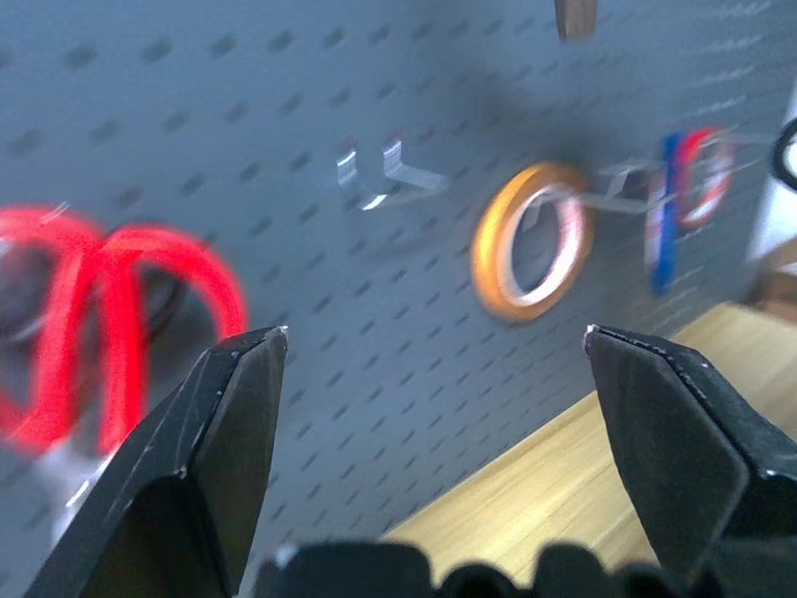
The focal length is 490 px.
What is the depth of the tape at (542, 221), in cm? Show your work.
Physical size ≈ 10.8 cm
Endpoints: (496, 314), (569, 167)
Size in the image = √((569 - 496)² + (314 - 167)²) = 164 px
Depth = focal length · physical size / size in the image = 490 · 10.8 / 164 = 32.3 cm
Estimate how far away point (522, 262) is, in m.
0.333
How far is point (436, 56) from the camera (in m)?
0.238
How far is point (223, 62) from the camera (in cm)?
18.6
